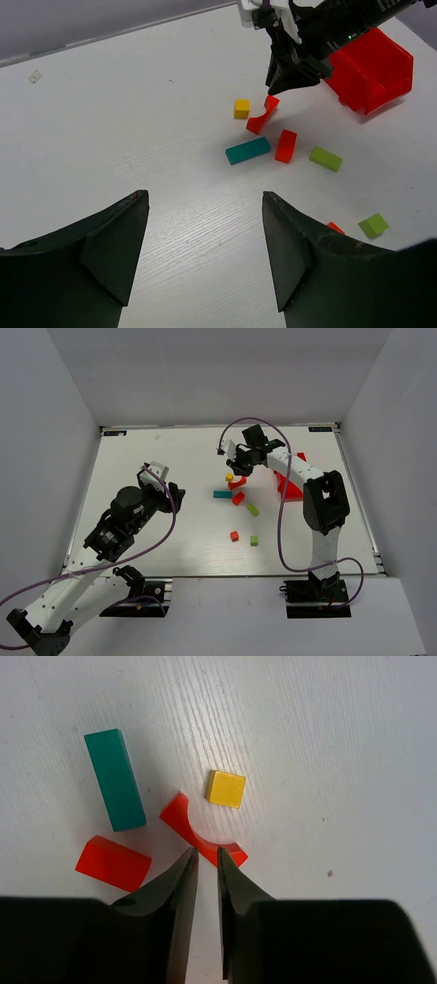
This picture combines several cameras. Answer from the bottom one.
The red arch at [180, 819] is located 7.3 centimetres from the end effector's fingertips.
